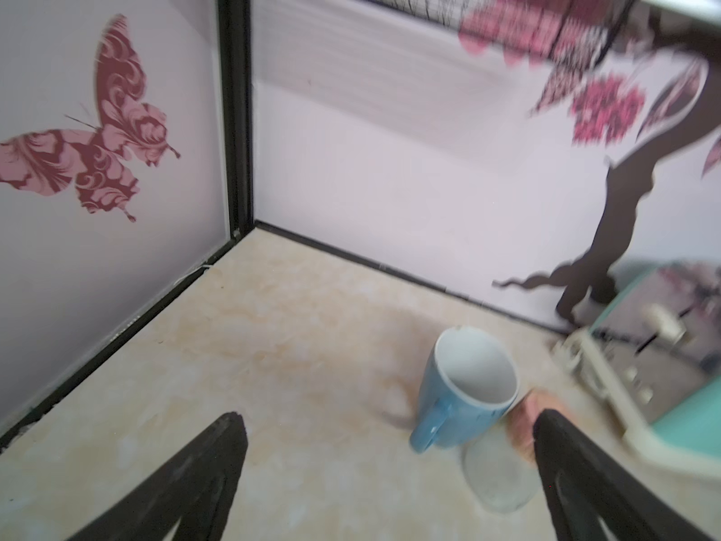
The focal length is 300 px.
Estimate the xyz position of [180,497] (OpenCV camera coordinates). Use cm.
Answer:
(-4.2, 5.0, 7.7)

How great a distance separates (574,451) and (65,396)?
400 millimetres

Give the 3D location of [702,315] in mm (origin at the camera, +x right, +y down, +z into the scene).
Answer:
(380, 48, 304)

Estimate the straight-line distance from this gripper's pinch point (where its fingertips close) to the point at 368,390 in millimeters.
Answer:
270

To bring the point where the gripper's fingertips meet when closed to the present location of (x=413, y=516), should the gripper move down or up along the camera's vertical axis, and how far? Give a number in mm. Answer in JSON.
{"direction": "down", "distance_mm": 159}

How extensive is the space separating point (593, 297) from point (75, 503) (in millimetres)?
655

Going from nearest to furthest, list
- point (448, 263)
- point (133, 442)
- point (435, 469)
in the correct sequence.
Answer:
point (133, 442) < point (435, 469) < point (448, 263)

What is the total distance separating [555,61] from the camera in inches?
13.17

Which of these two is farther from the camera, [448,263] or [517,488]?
[448,263]

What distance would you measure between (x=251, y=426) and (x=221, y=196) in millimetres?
351

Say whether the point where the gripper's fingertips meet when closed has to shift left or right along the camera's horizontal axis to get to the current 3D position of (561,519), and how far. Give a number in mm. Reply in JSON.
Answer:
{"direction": "right", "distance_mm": 44}

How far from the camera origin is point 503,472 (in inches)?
10.08

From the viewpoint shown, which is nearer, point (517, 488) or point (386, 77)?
point (517, 488)

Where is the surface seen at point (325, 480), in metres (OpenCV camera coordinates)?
(-0.030, 0.177, 0.284)

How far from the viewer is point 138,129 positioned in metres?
0.35

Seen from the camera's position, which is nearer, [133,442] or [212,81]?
[133,442]

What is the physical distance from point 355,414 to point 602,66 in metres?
0.47

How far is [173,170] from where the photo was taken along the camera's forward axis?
0.41 meters

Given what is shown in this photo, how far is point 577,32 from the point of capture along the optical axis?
1.034 feet

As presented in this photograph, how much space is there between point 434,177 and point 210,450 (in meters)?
0.43

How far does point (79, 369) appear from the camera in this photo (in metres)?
0.33

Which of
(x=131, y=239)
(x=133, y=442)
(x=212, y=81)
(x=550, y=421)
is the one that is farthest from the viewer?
(x=212, y=81)

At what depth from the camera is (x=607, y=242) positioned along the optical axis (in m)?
0.43

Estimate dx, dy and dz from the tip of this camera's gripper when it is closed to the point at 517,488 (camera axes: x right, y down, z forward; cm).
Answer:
(12.9, 13.0, 16.1)

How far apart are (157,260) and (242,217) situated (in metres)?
0.15

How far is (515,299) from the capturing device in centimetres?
51.5

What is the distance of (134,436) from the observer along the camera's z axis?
0.929ft
